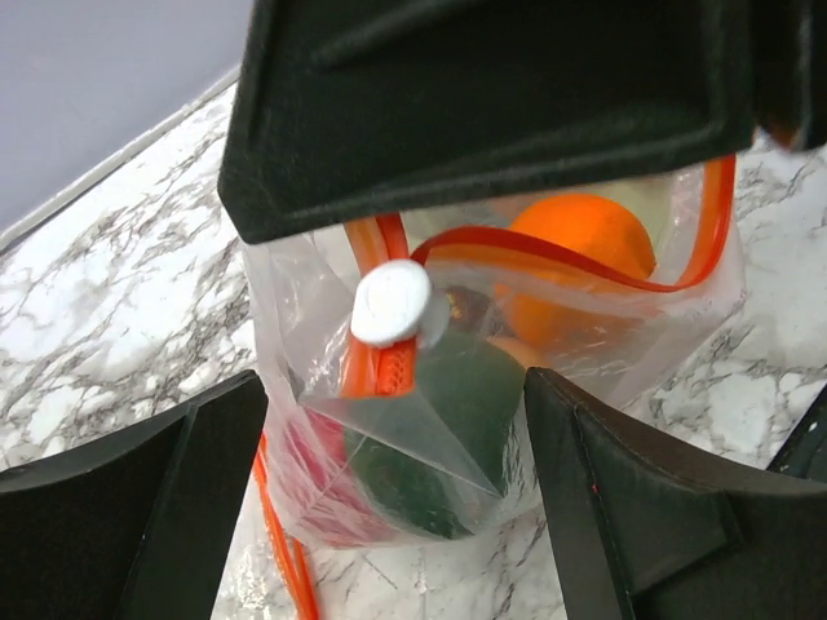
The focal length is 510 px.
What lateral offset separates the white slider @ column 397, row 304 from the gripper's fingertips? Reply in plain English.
Something like 4 millimeters right.

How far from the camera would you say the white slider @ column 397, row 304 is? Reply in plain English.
77 millimeters, roughly.

